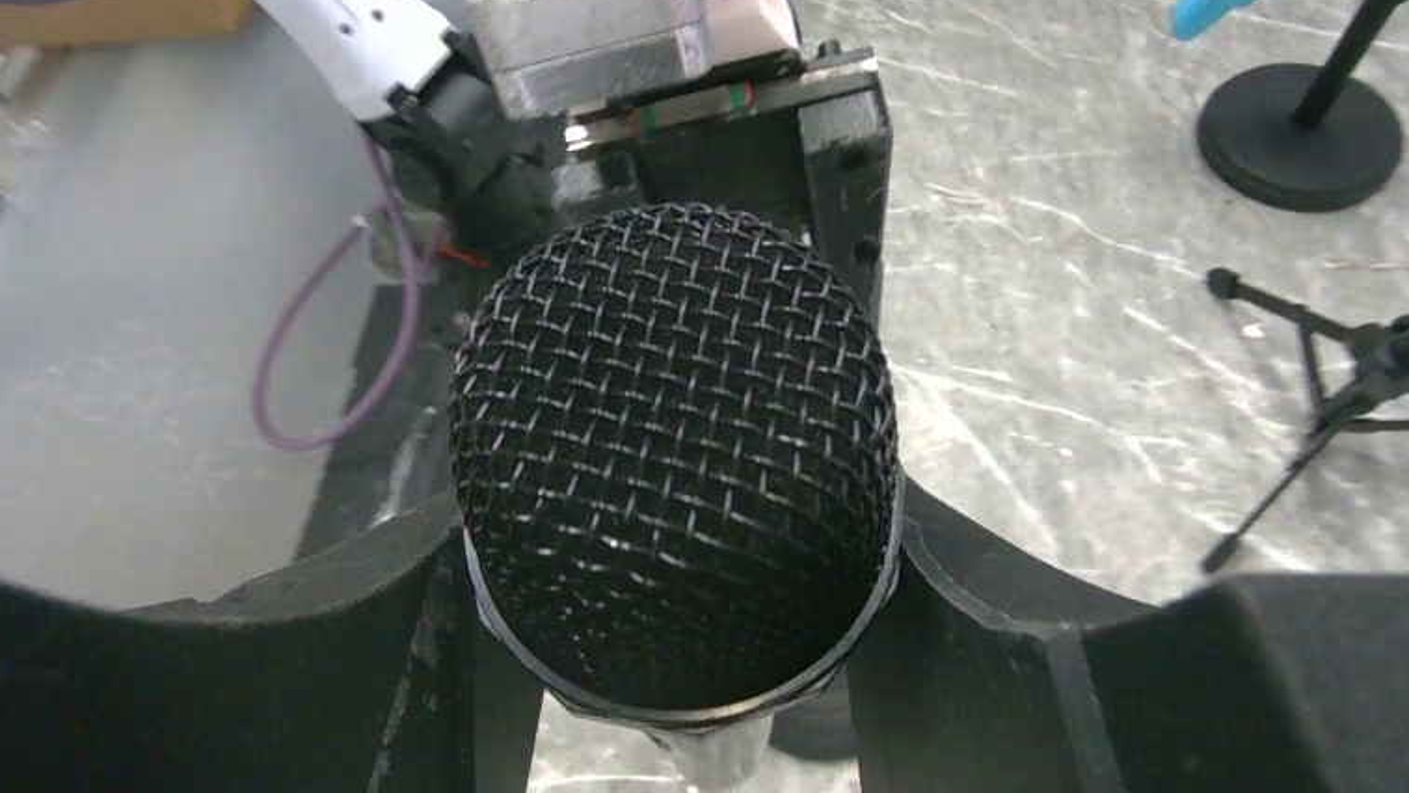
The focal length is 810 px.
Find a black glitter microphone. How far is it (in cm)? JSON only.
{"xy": [678, 468], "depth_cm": 7.9}
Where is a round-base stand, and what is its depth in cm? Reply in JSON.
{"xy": [1309, 170], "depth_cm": 49.2}
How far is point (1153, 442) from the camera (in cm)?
44.1
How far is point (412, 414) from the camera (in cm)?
51.4
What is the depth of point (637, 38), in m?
0.145
